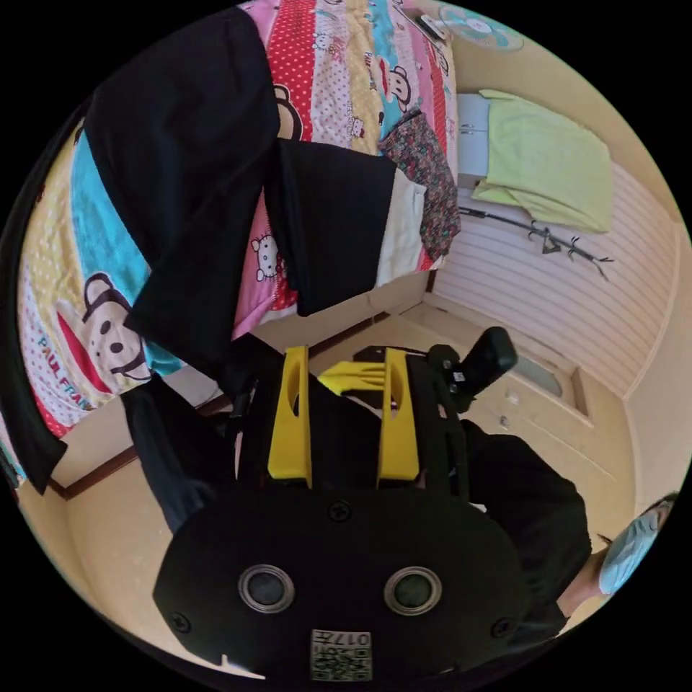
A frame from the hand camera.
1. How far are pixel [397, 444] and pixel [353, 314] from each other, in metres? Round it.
About 1.4 metres, straight-line.
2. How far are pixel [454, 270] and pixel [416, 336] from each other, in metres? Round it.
About 1.1 metres, straight-line.
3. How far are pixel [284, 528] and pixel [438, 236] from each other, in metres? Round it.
About 0.9 metres, straight-line.
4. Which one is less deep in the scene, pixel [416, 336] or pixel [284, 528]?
Looks like pixel [284, 528].
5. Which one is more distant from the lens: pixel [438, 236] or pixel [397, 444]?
Pixel [438, 236] is further away.
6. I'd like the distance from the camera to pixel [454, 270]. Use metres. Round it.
The camera is 2.0 metres from pixel [454, 270].
